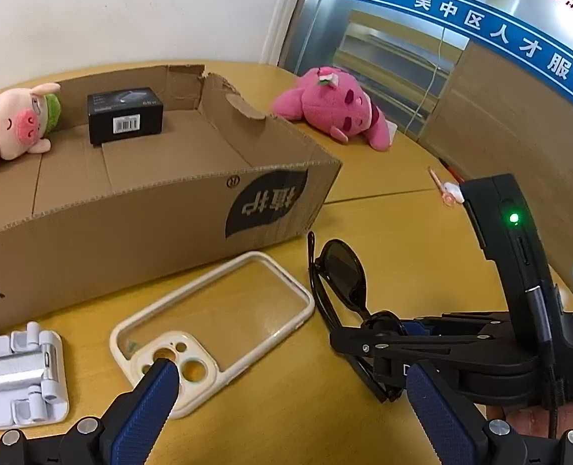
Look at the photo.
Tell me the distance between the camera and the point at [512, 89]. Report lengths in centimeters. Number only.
50.5
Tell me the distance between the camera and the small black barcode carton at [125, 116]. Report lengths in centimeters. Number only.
33.1
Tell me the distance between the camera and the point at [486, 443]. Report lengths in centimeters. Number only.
5.3
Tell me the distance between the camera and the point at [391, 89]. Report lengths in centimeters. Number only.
78.8
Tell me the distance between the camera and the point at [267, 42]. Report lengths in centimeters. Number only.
95.5
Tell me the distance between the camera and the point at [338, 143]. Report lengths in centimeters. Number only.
53.7
